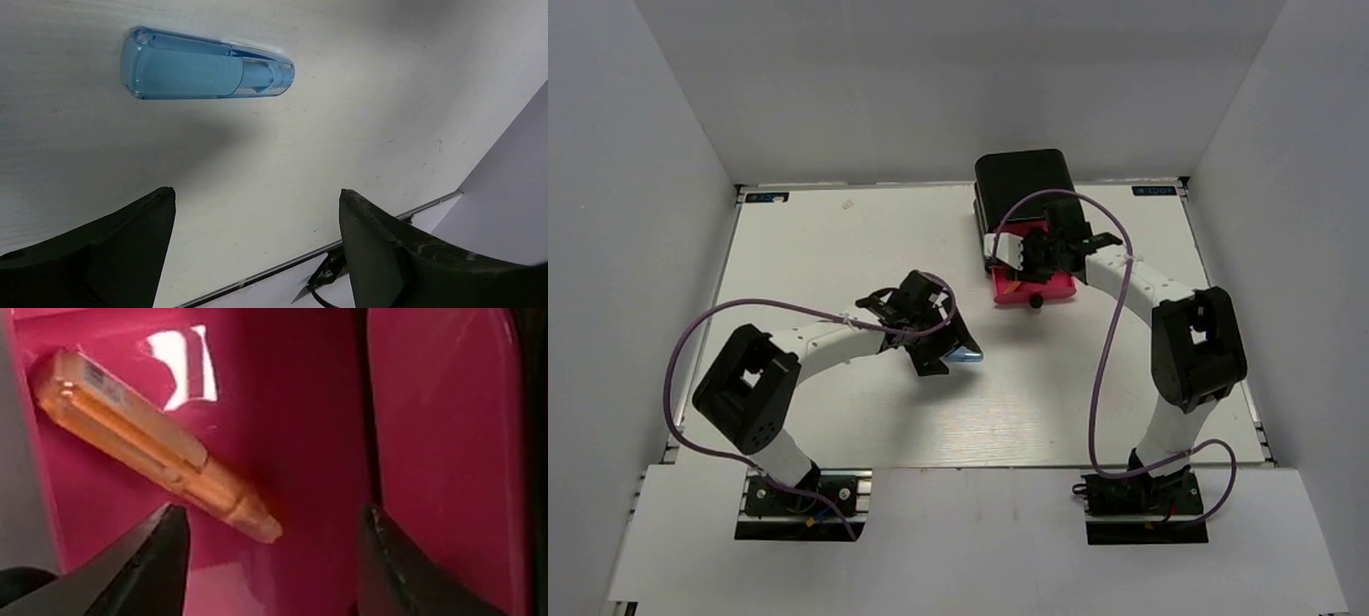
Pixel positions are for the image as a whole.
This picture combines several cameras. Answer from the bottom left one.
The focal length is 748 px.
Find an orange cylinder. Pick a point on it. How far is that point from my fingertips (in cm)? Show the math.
Where the fingertips would meet: pixel (269, 522), depth ≈ 14.9 cm
Orange cylinder: pixel (149, 441), depth ≈ 19.8 cm
Ahead = object depth - fingertip depth = 19.8 - 14.9 = 4.9 cm
Right of the fingertips ≈ -3.4 cm
Down from the fingertips ≈ -1.6 cm
Straight-line distance = √(ahead² + right² + down²) = √(4.9² + (-3.4)² + (-1.6)²) = 6.2 cm
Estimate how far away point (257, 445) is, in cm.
22.7
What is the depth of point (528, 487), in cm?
14.2
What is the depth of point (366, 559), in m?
0.13
